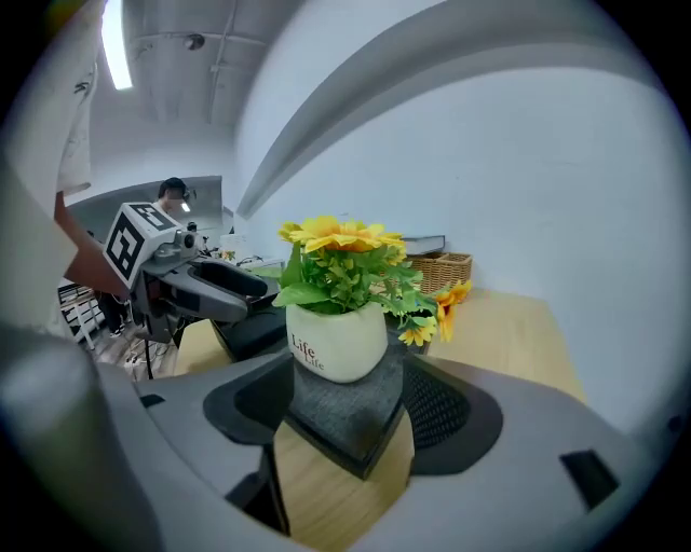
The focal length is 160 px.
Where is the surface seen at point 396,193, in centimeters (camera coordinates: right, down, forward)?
(16.7, -26.3, 49.0)

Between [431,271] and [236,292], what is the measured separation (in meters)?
0.370

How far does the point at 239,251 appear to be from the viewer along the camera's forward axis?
4.218 feet

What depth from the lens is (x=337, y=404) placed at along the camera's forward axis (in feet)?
0.431

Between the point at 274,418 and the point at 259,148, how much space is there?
57.00 inches

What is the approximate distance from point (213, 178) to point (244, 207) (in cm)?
97.9

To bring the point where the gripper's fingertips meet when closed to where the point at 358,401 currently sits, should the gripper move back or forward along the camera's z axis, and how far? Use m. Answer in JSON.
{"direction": "forward", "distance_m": 0.028}

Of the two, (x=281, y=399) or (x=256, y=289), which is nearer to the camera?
(x=281, y=399)

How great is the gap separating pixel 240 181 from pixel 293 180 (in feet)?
4.063

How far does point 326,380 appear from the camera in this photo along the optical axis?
16.1 cm

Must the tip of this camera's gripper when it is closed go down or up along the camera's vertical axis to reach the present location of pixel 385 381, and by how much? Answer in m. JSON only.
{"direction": "down", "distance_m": 0.063}

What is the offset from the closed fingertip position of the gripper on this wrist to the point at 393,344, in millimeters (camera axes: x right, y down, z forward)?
(73, 45, 104)

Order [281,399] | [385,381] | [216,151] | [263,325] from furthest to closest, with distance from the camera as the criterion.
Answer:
1. [216,151]
2. [263,325]
3. [385,381]
4. [281,399]

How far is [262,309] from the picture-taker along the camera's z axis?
0.305m

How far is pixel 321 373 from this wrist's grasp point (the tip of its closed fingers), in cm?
7.6

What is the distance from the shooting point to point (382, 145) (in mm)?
472

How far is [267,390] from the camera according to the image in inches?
2.35

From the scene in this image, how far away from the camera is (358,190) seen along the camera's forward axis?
603mm

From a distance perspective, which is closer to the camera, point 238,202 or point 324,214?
point 324,214

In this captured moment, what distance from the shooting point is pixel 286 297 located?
0.131 metres

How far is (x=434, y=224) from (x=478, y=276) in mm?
190

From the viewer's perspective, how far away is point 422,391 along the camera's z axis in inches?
2.59

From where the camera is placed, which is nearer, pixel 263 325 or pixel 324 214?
pixel 263 325

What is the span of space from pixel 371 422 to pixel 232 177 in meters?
3.201

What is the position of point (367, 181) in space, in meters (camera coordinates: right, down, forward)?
(0.082, -0.346, 0.562)

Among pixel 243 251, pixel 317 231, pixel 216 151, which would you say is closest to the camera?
pixel 317 231

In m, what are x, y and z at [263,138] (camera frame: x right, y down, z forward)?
(-0.556, -0.923, 0.853)
